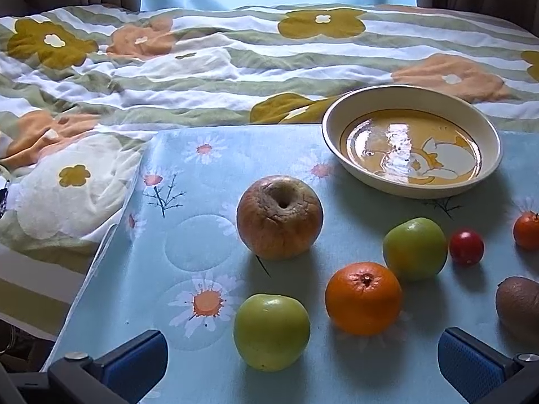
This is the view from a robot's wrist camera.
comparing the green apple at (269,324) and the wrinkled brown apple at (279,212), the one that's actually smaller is the green apple.
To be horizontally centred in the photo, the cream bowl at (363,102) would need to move left.
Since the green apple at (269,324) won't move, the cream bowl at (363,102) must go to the left in the image to meet it.
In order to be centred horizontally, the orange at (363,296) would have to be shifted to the left.
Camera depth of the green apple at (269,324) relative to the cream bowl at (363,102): closer.
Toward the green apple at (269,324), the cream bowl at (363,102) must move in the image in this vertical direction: down.
